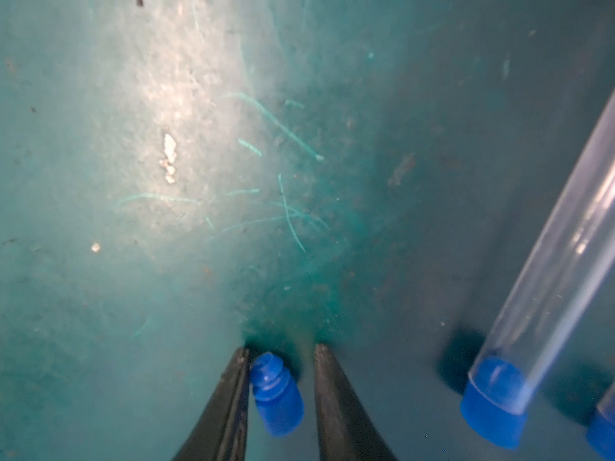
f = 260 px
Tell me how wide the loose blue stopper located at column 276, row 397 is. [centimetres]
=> 1.5 centimetres
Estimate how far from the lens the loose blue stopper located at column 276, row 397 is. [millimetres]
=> 89 millimetres
